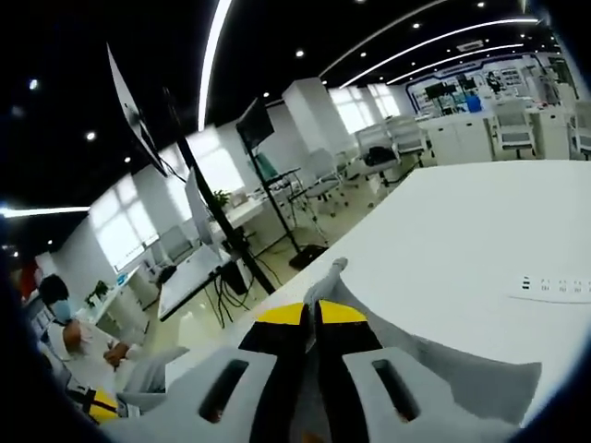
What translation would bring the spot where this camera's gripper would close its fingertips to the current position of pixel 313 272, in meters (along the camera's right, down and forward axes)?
(0.008, 0.088, 0.347)

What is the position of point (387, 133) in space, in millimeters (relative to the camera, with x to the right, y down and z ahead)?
(1102, -1110, 2325)

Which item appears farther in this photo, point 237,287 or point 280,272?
point 280,272

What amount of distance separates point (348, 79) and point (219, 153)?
4.160 meters

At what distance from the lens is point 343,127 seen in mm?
4266

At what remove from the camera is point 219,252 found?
0.460 m

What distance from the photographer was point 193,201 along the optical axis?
56.1 centimetres

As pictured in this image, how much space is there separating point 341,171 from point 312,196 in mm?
956

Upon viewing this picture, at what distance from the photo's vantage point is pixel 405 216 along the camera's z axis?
50.2 centimetres

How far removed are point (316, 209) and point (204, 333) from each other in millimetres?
2672

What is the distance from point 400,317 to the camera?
0.245m

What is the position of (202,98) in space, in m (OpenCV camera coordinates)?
(-1.669, -1.899, 2.434)

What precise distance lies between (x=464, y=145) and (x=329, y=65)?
3.470 metres

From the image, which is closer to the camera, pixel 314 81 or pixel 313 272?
pixel 313 272

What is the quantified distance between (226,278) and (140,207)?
10.900 feet

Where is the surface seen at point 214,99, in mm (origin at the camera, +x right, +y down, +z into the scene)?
(-1885, -2408, 3219)

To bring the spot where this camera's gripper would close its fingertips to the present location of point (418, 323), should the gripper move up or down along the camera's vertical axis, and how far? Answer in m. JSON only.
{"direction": "down", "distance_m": 0.102}

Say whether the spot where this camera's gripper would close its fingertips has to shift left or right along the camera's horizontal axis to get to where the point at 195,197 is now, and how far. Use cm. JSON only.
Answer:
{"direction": "left", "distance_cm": 33.1}

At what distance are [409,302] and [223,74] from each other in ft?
12.513

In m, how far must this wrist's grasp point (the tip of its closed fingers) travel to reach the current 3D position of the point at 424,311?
0.216

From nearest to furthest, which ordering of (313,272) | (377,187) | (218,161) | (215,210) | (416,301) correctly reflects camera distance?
(416,301) → (313,272) → (215,210) → (377,187) → (218,161)

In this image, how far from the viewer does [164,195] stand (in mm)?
3607

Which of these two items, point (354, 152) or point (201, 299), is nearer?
point (201, 299)

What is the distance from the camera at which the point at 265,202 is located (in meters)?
1.969

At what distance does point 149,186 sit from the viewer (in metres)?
3.389

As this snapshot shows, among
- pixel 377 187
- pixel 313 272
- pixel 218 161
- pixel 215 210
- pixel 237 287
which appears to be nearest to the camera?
pixel 313 272

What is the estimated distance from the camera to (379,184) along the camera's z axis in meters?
3.303
